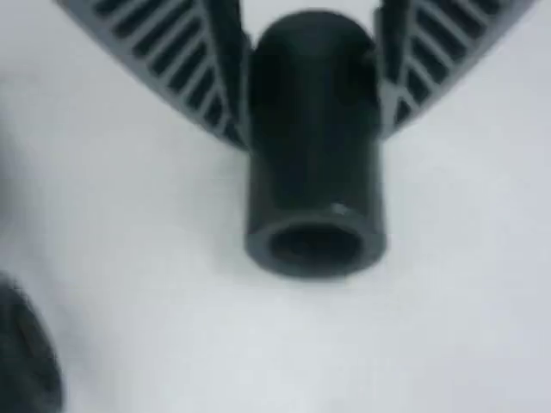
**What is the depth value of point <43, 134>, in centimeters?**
12.0 cm

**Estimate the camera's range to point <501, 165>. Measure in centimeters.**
12.0 cm

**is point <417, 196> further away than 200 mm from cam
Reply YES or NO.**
NO

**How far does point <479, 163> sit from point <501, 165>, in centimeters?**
0.7 cm

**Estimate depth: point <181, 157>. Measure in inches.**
4.7 in

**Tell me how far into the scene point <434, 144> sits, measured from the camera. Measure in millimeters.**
120 mm

